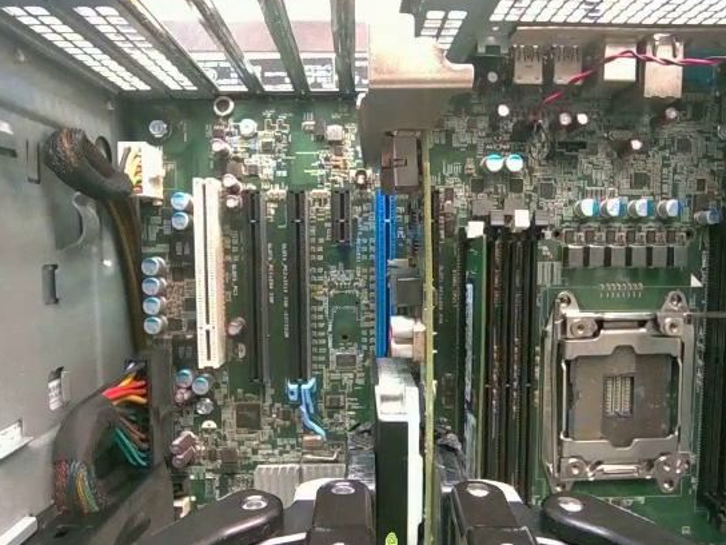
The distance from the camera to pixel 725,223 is 24 centimetres.
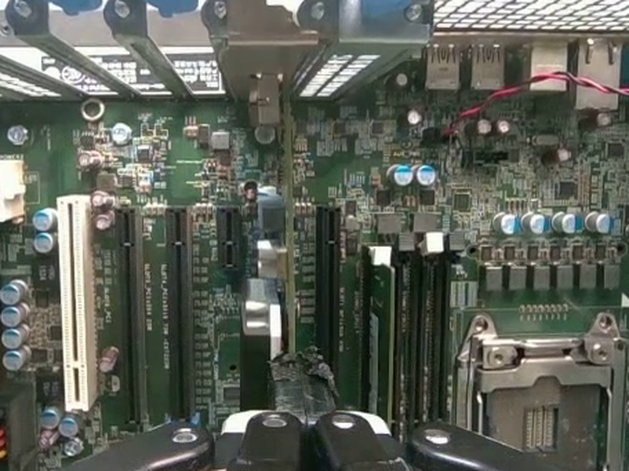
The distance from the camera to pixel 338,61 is 14 centimetres.
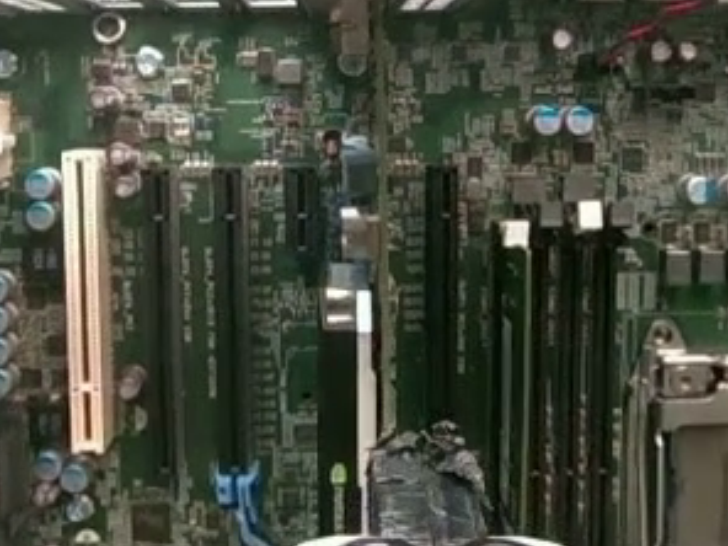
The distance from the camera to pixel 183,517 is 30 centimetres.
